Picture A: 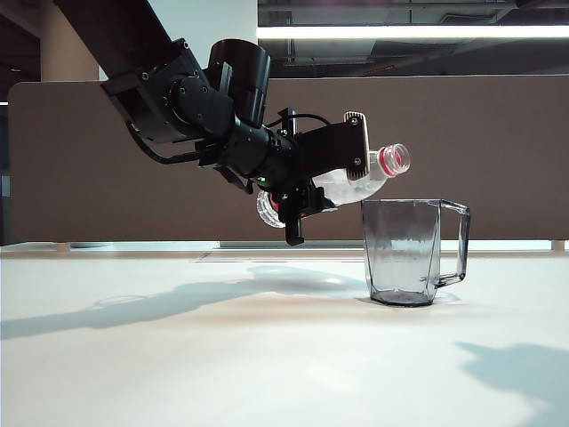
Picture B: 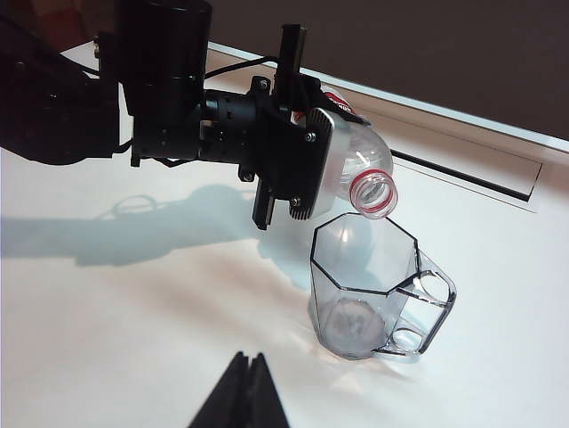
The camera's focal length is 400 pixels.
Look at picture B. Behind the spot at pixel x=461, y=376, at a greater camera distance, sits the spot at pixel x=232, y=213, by 14.6 centimetres.
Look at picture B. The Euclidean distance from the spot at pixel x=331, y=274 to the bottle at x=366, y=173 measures 10.9 centimetres.
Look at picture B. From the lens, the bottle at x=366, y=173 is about 27.2 centimetres away.
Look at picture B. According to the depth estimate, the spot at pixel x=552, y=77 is 51.0 centimetres from the camera.
